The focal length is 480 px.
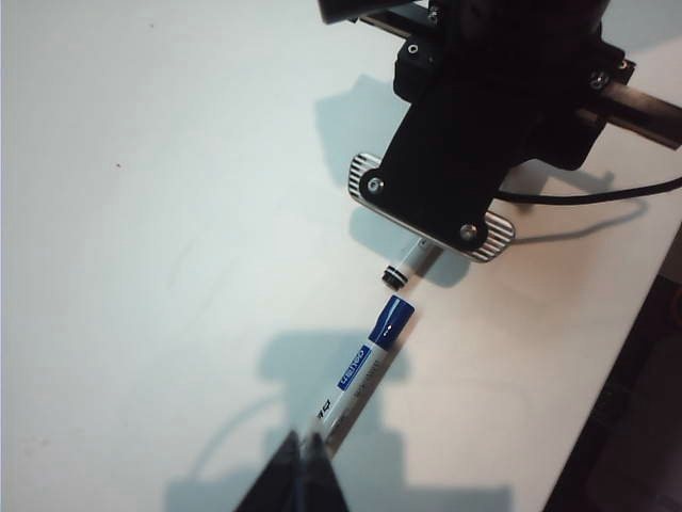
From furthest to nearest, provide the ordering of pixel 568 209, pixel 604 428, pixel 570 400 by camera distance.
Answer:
pixel 604 428 → pixel 568 209 → pixel 570 400

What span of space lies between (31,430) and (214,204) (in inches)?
7.46

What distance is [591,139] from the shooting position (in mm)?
227

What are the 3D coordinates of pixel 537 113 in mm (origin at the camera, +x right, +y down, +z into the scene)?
(79, -60, 204)

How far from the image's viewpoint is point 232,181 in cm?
34.1

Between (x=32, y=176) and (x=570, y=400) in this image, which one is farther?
(x=32, y=176)

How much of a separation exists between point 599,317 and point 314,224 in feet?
0.605

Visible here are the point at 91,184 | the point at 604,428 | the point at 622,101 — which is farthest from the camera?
the point at 604,428

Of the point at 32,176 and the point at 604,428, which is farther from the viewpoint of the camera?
the point at 604,428

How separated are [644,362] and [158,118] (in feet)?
2.809

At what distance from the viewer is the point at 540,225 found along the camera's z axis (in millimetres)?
305

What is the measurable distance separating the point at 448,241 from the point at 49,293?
0.937 ft

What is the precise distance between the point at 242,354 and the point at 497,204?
0.624 feet

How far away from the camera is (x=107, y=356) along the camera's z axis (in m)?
0.322

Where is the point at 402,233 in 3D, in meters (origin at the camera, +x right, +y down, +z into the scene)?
(0.034, -0.016, 0.316)

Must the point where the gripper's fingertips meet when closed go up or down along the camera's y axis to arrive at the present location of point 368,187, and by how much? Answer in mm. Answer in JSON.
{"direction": "up", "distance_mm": 69}

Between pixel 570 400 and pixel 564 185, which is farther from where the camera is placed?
pixel 564 185

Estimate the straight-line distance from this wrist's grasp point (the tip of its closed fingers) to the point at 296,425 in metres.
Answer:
0.212

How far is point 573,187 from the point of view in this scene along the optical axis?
30.9 cm

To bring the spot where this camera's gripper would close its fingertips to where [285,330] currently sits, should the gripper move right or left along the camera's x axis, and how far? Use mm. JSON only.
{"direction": "left", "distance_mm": 33}

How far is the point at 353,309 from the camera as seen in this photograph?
0.308m

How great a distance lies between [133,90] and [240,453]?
276 mm

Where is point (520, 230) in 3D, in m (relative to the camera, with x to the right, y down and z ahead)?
(0.108, -0.017, 0.306)

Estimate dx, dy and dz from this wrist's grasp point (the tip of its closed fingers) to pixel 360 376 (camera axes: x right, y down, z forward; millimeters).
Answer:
(15, 32, 190)

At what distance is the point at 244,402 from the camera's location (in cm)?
30.3

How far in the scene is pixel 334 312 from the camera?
1.014ft

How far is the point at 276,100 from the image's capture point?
13.90 inches
